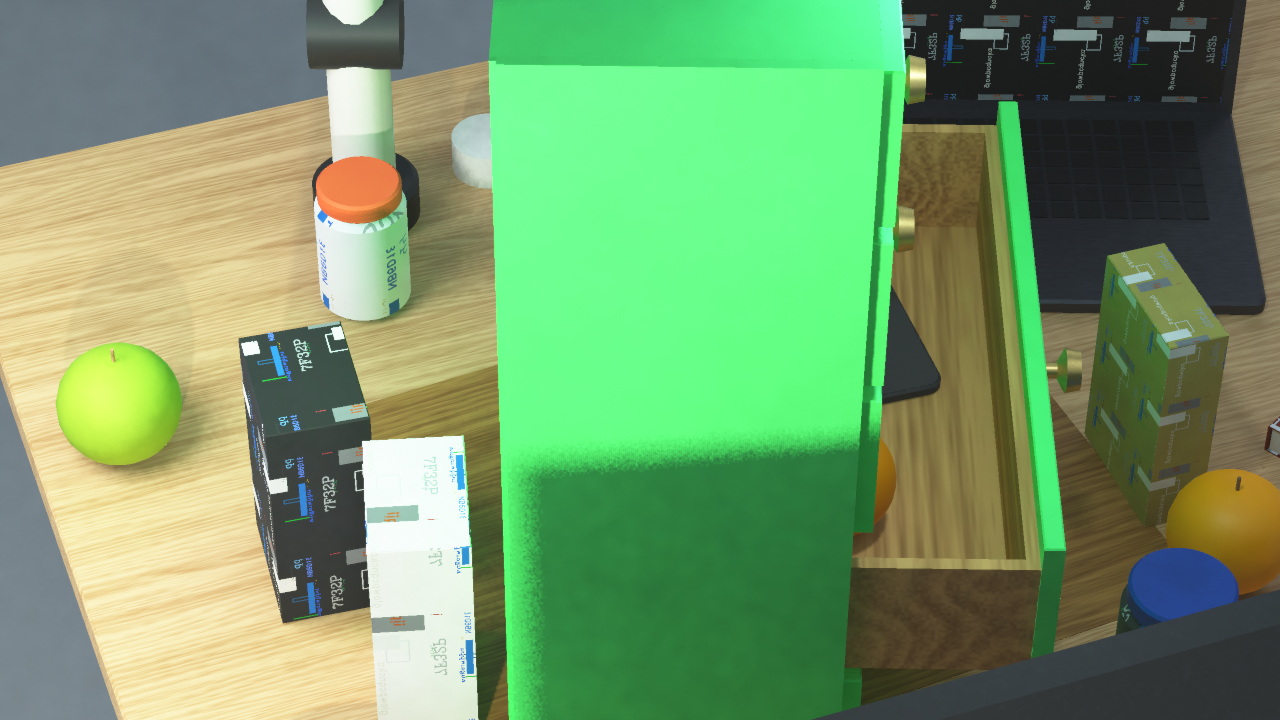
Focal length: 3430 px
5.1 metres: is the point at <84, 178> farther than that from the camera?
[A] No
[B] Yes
[A]
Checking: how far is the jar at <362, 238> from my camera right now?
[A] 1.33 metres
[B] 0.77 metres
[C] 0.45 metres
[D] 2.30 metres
[D]
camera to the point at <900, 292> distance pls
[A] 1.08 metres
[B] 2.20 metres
[B]
